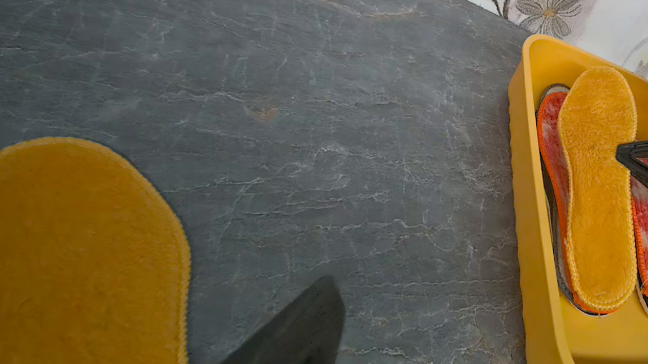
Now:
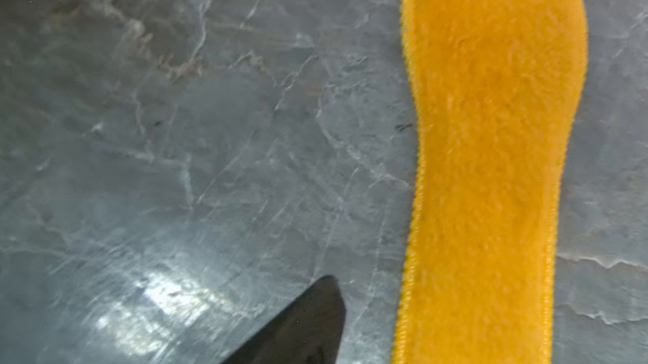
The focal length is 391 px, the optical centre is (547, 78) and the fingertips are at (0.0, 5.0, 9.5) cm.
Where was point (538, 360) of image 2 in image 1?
out of view
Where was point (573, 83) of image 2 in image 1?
[174, 270]
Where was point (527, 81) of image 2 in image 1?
[117, 295]
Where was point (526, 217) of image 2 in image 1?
out of view
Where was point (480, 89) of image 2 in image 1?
[56, 330]
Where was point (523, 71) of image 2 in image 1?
[109, 290]
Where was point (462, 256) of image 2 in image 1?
out of view
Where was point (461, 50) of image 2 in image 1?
[23, 311]
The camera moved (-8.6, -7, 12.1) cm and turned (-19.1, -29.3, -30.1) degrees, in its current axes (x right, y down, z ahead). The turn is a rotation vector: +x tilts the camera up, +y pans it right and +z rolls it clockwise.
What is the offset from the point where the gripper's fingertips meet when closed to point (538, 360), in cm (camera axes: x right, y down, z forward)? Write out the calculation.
Match in image 1: out of view, so can't triangulate
Depth by eye: about 15.1 cm
Right of the camera: about -0.4 cm
Down from the camera: about 10.2 cm
Offset = (right, down, depth) - fingertips = (-0.4, 10.2, 15.1) - (0.0, 5.0, 9.5) = (-0.4, 5.2, 5.6) cm
Would closing now pinch that exact spot? no
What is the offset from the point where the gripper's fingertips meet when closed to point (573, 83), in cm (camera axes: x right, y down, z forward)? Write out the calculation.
Match in image 1: (174, 270)
Lens distortion: small
Corrected for the turn = (174, 270) rotated by (19.1, 29.3, 30.1) degrees = (445, -5)
Shift in x = 445 - 573 = -128 px
Pixels from centre = 445 - 547 = -102 px
Depth = (focal length * move right - pixels from centre * move ahead) / shift = (391 * (-8.6) - (-102) * 12.1) / (-128) = (-3362.6 - (-1234.2)) / (-128) = -2128.4 / (-128) = 16.6 cm
Right of the camera = (x - centre x) * depth / focal length = (573 - 547) * 16.6 / 391 = 1.1 cm
Down from the camera = (y - centre y) * depth / focal length = (83 - 78) * 16.6 / 391 = 0.2 cm
Offset = (right, down, depth) - fingertips = (1.1, 0.2, 16.6) - (0.0, 5.0, 9.5) = (1.1, -4.8, 7.1) cm
Would closing now pinch that exact spot? no
